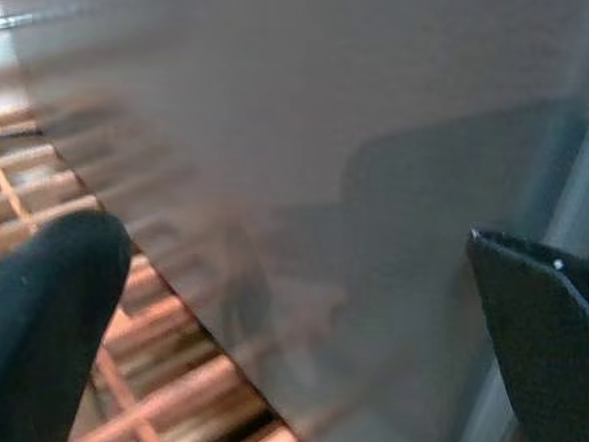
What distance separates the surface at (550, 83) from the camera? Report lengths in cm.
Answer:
9.1
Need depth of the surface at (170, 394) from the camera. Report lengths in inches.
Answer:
9.1
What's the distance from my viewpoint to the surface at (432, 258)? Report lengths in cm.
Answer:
11.6
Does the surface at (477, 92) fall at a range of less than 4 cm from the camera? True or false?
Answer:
False.
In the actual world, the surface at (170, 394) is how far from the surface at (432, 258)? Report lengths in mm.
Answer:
155
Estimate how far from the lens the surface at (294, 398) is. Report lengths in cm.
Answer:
21.0
